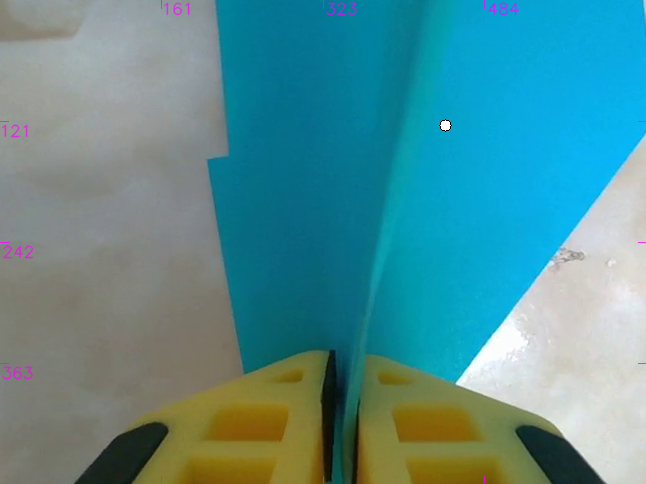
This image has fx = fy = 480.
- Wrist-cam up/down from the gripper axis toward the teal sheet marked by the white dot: Up
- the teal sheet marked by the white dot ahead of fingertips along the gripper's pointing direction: 25 millimeters
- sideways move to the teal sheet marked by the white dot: 21 millimeters to the right
